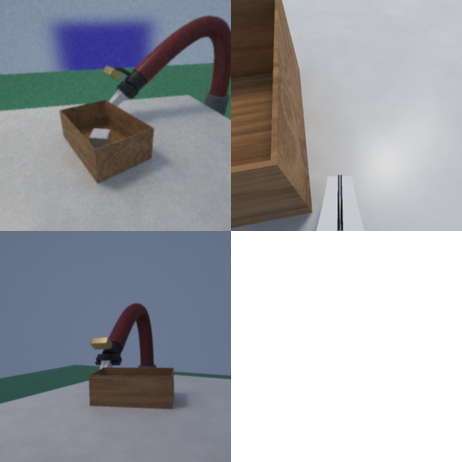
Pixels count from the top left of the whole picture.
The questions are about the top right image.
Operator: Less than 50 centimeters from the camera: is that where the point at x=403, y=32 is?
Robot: Yes
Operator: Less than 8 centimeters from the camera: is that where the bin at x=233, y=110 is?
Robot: No
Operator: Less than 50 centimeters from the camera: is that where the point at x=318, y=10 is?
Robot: Yes
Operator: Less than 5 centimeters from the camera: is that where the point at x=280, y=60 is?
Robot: No
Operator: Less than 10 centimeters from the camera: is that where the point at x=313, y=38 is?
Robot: No
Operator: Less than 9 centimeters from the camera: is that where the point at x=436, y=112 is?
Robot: No
